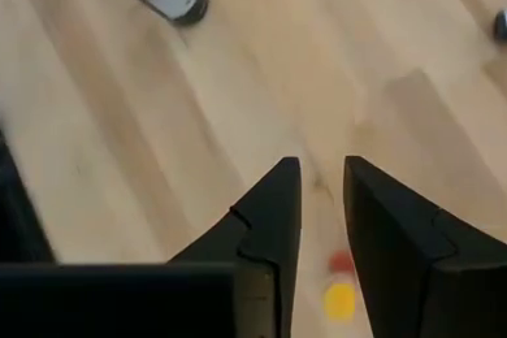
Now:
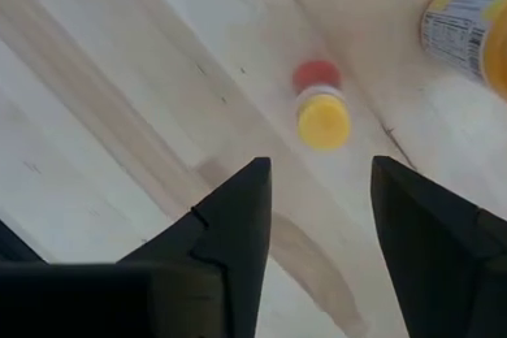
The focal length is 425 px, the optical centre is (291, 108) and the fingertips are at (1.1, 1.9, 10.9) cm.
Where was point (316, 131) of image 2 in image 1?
[334, 304]
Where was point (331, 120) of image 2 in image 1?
[344, 299]
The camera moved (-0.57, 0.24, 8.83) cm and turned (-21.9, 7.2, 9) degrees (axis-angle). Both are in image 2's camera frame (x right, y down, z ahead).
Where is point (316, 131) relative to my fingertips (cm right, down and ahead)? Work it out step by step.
Same point in image 1: (334, 304)
Lens distortion: small
Without the rotation = (334, 304) rotated by (21.9, -7.2, -9) degrees = (294, 125)
Shift in x = 294 − 316 = -22 px
Pixels from centre = 294 − 291 = 3 px
Depth = (focal length × move right − pixels from centre × move ahead) / shift = (425 × (-0.57) − 3 × 8.83) / (-22) = (-242.25 − 26.49) / (-22) = -268.74 / (-22) = 12.2 cm
Right of the camera = (x − centre x) × depth / focal length = (316 − 291) × 12.2 / 425 = 0.7 cm
Down from the camera = (y − centre y) × depth / focal length = (131 − 108) × 12.2 / 425 = 0.7 cm
From the fingertips = (right, down, depth) − fingertips = (0.7, 0.7, 12.2) − (1.1, 1.9, 10.9) = (-0.4, -1.2, 1.3) cm
Would the fingertips close on that exact spot? no
